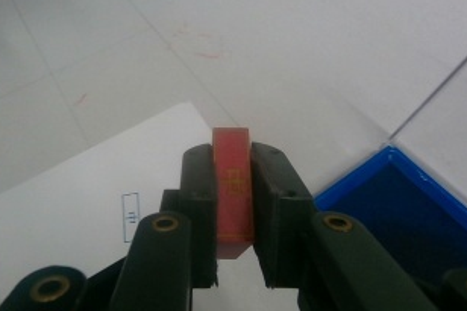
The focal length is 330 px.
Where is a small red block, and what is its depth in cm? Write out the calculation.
Location: (232, 191)
Edges: (231, 127), (235, 256)
Size in the image = sqrt((235 - 231)^2 + (256 - 127)^2) = 129 px
Physical size: about 3.9 cm
Distance from the camera = focal length * physical size / size in the image = 330 * 3.9 / 129 = 10.0 cm
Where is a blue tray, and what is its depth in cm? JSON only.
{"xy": [426, 214], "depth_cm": 16.7}
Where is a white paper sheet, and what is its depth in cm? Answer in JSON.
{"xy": [85, 214], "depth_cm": 19.7}
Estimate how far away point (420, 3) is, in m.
0.27
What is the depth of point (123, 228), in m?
0.19
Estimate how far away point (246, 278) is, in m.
0.17
